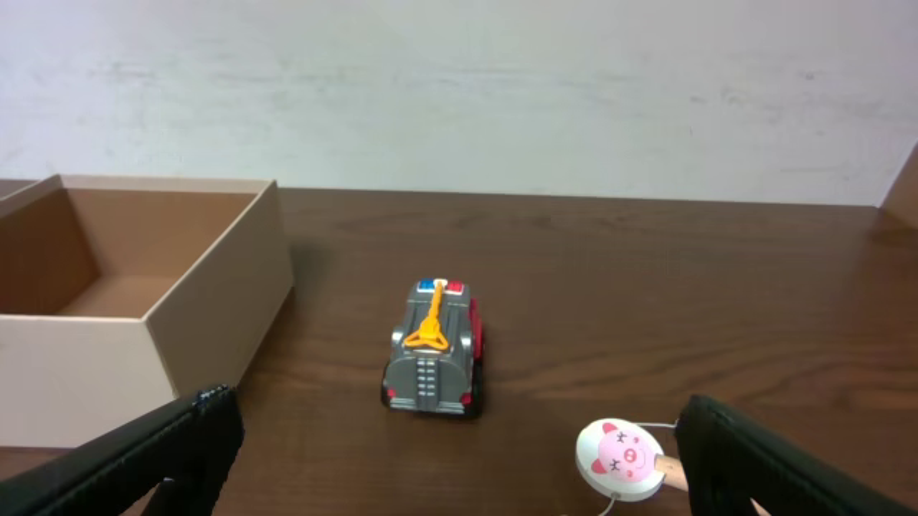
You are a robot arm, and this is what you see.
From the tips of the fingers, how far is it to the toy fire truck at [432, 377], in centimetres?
roughly 19 cm

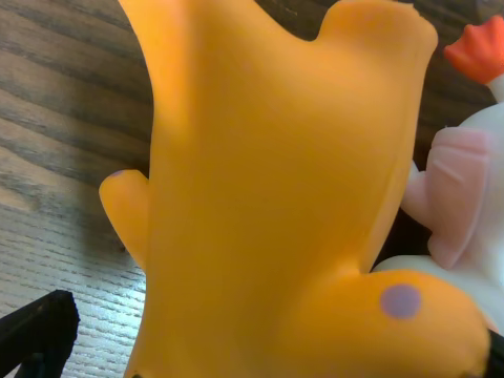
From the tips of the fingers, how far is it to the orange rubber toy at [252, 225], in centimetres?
roughly 3 cm

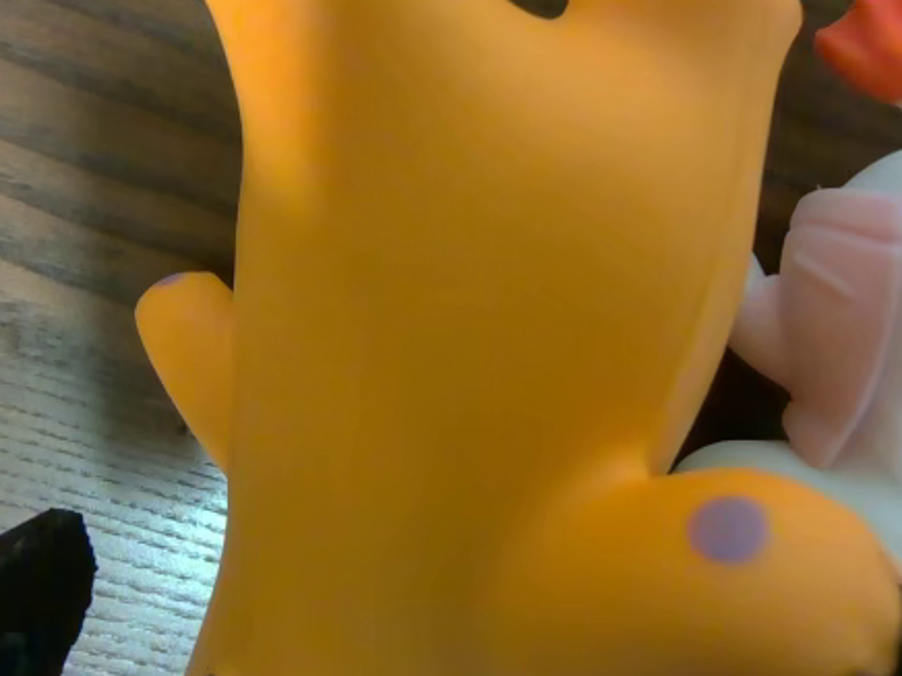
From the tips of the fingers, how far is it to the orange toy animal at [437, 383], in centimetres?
roughly 3 cm

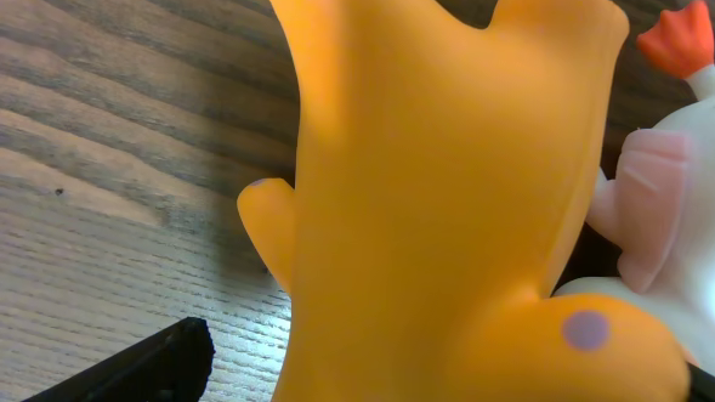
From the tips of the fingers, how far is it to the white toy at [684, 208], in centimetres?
roughly 7 cm

